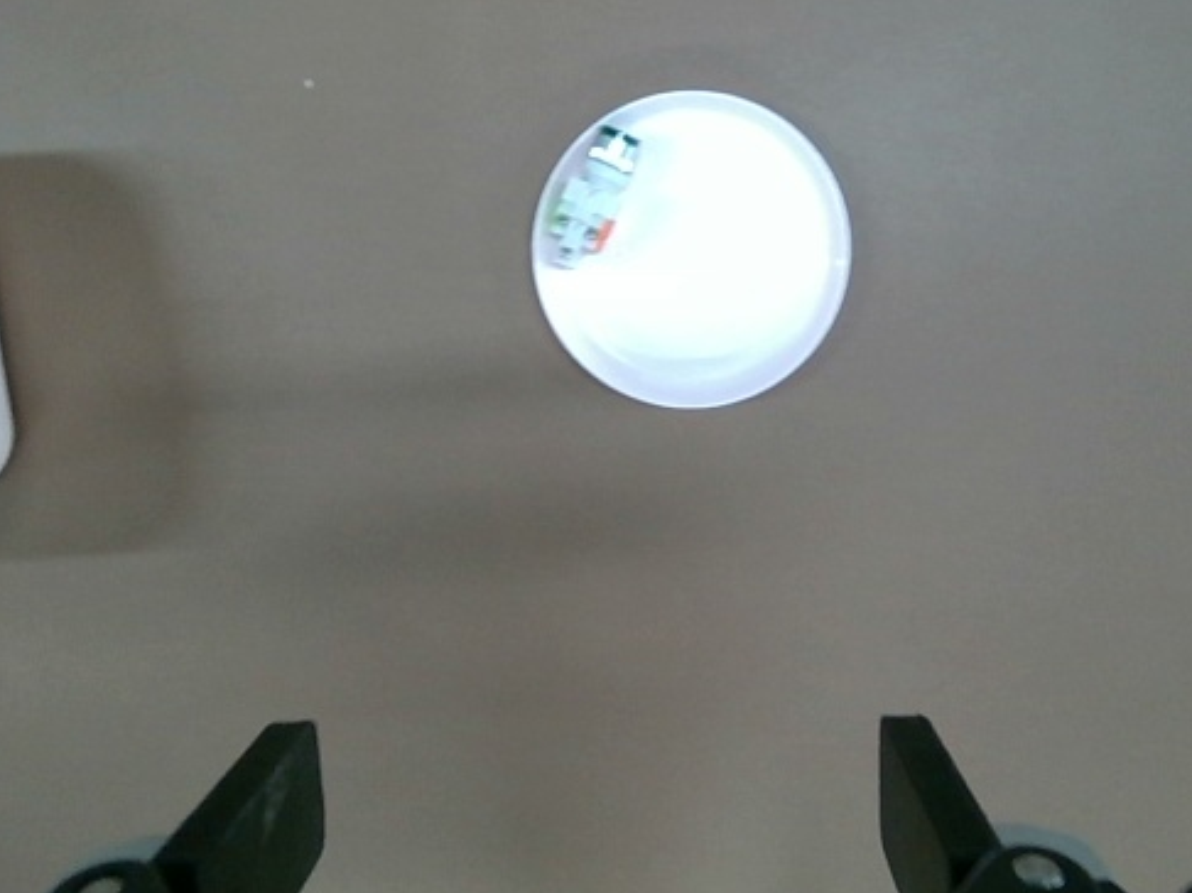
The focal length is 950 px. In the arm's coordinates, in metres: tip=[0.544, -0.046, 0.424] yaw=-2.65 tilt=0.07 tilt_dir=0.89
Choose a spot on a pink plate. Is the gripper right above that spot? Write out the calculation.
Pink plate: at (707, 290)
Where the gripper would land: (685, 391)
Gap right in the image: about 0.013 m
Gap up in the image: about 0.060 m
Image right, in the arm's axes = (cos(yaw), sin(yaw)) = (cos(-2.65), sin(-2.65)) = (-0.882, -0.472)
Image up, in the arm's axes = (-sin(yaw), cos(yaw)) = (0.472, -0.882)
Move = gap right * image right + gap up * image up = 0.013 * (-0.882, -0.472) + 0.060 * (0.472, -0.882) = (0.017, -0.059) m
Target = tip + move = (0.544, -0.046) + (0.017, -0.059) = (0.561, -0.105) m
Distance to move = sqrt(0.017^2 + (-0.059)^2) = 0.061 m
Lined up (within 0.02 m)? 0.061 >= 0.02, so no
